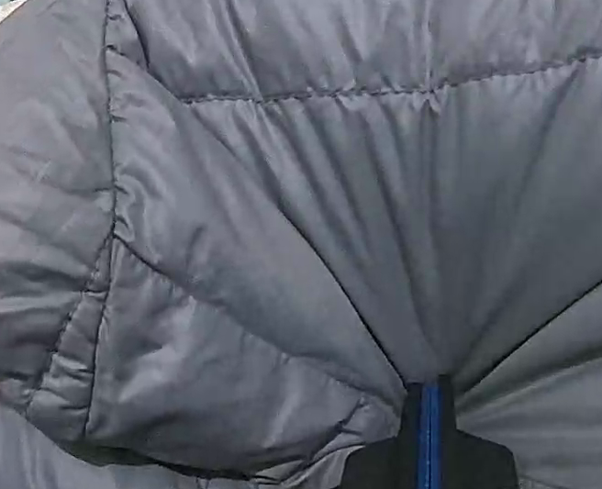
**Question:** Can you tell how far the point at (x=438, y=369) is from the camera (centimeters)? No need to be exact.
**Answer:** approximately 11 centimeters

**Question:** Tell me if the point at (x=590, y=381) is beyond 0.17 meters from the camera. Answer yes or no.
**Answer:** no

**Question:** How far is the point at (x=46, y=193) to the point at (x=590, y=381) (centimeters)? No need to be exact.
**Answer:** approximately 10 centimeters

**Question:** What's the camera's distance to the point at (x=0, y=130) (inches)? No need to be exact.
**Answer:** approximately 4 inches

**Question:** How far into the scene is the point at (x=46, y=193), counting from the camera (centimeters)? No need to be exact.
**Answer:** approximately 9 centimeters

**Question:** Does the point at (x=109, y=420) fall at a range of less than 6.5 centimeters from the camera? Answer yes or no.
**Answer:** no

